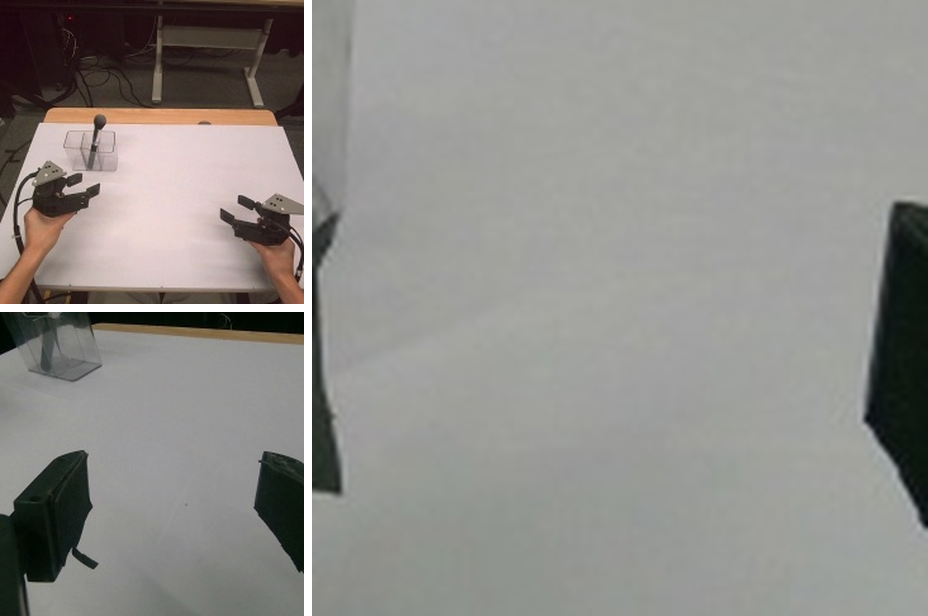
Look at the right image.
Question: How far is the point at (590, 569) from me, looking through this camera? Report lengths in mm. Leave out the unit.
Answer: 210

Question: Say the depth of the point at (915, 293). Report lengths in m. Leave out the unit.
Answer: 0.096

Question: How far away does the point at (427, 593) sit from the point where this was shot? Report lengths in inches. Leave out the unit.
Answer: 7.8

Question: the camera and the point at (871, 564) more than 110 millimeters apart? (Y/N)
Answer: Y

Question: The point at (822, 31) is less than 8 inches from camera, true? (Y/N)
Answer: N

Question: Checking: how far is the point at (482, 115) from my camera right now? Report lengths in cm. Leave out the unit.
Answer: 28.9

